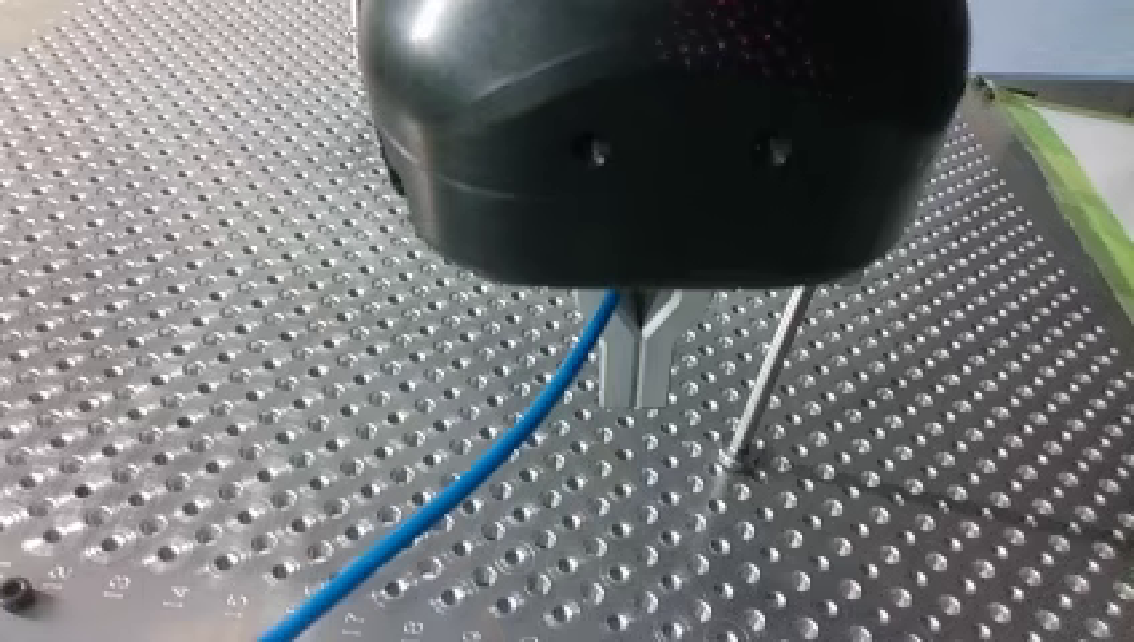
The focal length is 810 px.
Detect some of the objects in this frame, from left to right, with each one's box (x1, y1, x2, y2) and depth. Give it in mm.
black screw: [0, 578, 37, 613], 262 mm
metal rod: [722, 286, 816, 465], 304 mm
green tape: [998, 91, 1134, 321], 609 mm

